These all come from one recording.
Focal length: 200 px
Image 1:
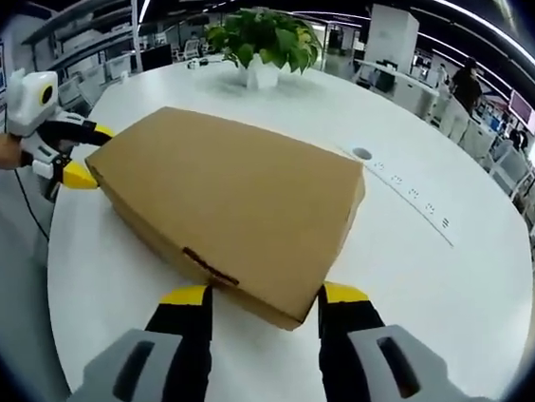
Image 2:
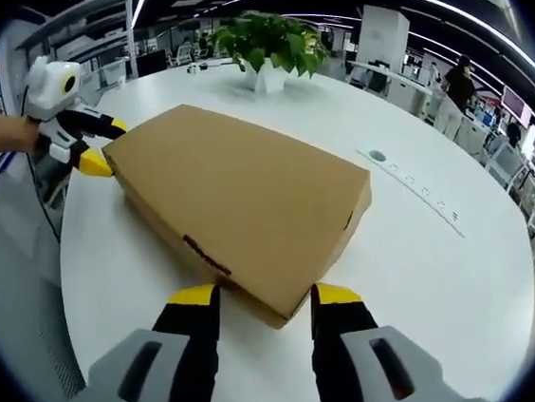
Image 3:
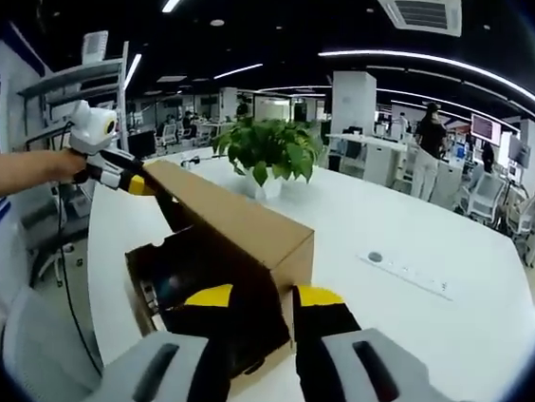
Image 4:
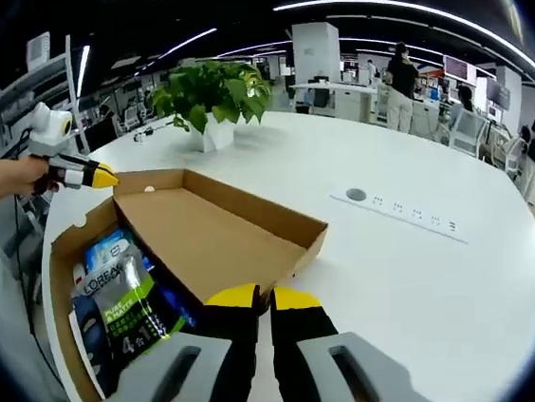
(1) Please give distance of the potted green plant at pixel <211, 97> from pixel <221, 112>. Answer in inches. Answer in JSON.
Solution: {"value_in": 2.2}
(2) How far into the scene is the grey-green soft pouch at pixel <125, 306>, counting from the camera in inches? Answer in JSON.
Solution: {"value_in": 5.3}
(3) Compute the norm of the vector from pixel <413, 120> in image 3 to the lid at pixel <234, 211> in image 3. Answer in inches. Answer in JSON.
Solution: {"value_in": 277.0}
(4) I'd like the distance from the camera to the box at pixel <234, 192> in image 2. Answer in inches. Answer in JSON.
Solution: {"value_in": 5.7}
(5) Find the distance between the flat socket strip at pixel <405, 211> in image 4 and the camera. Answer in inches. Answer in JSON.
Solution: {"value_in": 11.9}
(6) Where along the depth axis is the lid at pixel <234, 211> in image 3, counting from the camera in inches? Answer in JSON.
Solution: {"value_in": 5.6}
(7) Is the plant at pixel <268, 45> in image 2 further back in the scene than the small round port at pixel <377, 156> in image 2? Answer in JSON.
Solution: {"value": true}
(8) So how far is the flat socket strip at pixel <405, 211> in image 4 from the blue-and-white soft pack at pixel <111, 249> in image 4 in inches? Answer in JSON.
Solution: {"value_in": 19.7}
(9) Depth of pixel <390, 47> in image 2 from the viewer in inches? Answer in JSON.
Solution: {"value_in": 120.3}
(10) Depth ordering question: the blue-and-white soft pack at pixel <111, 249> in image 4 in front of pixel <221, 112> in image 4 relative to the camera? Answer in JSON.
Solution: {"value": true}
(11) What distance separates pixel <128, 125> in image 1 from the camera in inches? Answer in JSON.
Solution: {"value_in": 16.8}
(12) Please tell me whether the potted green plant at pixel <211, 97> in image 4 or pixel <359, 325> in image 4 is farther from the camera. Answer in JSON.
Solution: {"value": "potted green plant at pixel <211, 97> in image 4"}
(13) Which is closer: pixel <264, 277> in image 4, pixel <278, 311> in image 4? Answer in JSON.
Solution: {"value": "pixel <278, 311> in image 4"}
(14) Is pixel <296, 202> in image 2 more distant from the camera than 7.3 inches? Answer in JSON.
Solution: {"value": false}
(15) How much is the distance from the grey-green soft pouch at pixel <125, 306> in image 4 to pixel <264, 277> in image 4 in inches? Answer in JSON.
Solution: {"value_in": 5.6}
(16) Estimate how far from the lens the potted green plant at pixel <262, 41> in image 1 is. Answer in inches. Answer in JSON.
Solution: {"value_in": 17.5}
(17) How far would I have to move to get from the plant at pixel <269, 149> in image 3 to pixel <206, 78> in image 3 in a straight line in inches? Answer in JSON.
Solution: {"value_in": 256.4}
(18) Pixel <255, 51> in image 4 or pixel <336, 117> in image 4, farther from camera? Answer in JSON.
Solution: {"value": "pixel <255, 51> in image 4"}
